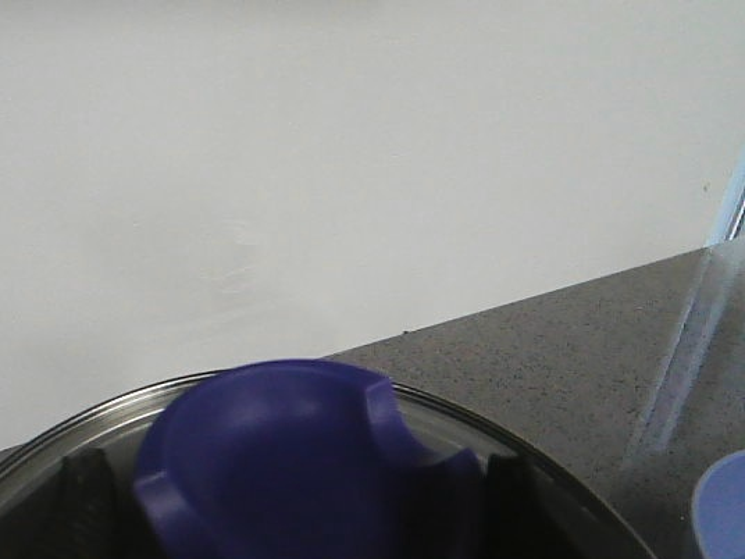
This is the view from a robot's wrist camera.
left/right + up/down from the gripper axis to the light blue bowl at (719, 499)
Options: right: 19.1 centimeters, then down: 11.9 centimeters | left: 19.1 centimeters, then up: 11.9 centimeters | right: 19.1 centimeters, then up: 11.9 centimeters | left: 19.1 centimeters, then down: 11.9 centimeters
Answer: right: 19.1 centimeters, then down: 11.9 centimeters
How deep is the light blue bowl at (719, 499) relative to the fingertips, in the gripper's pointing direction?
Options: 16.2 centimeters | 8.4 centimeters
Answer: 16.2 centimeters
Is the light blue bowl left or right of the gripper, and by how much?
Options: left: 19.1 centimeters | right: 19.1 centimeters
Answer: right: 19.1 centimeters
